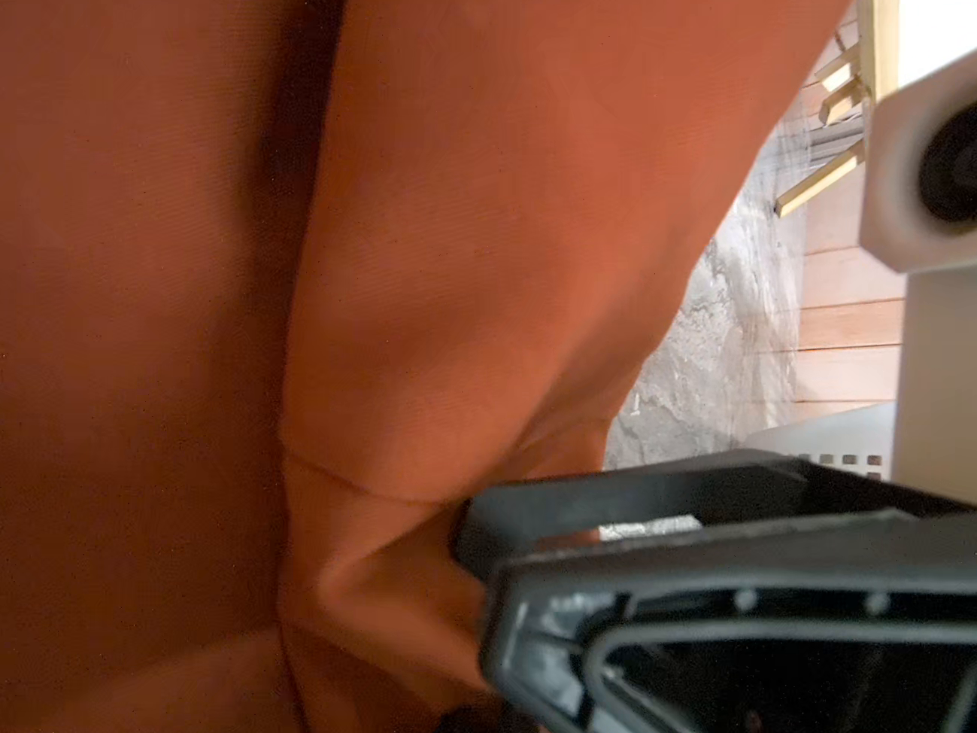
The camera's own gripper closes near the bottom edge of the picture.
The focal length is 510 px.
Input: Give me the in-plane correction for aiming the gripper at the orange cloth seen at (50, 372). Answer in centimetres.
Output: 5.2 cm left; 6.8 cm up
